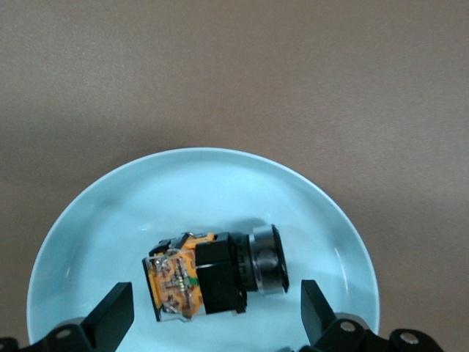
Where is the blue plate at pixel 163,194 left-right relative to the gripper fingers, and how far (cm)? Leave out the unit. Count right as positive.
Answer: -3.1
